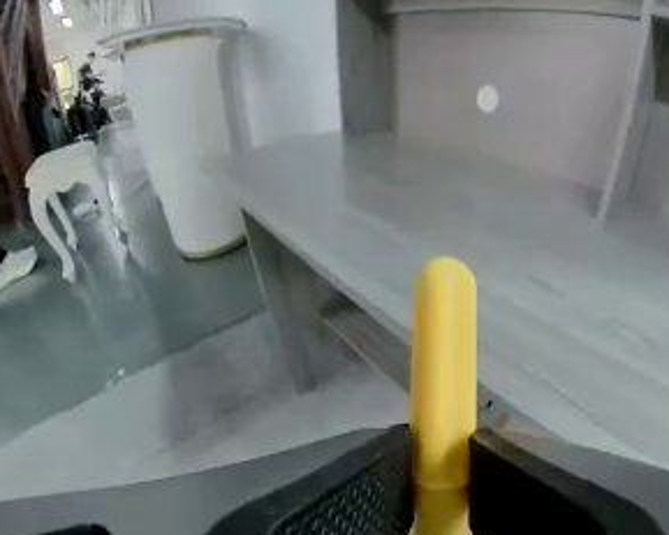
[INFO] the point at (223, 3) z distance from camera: 1.546 metres
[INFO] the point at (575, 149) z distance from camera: 0.476 metres
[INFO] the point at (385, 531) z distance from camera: 0.093 metres
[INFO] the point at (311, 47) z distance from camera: 1.038 metres
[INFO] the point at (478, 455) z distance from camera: 0.092 metres
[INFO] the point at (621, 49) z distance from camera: 0.344 metres
